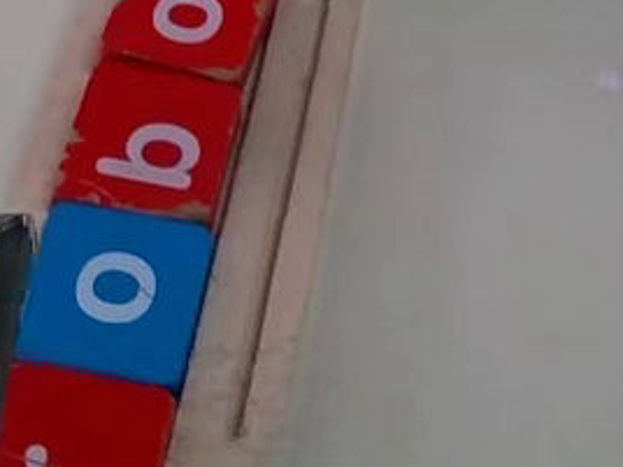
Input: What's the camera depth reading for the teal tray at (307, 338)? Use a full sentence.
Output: I can't spot any teal tray.
Input: I'd like the distance from the camera to the wooden tray at (298, 203). Use a full sentence.
Output: Judging by eye, the wooden tray at (298, 203) is 7.1in from the camera.
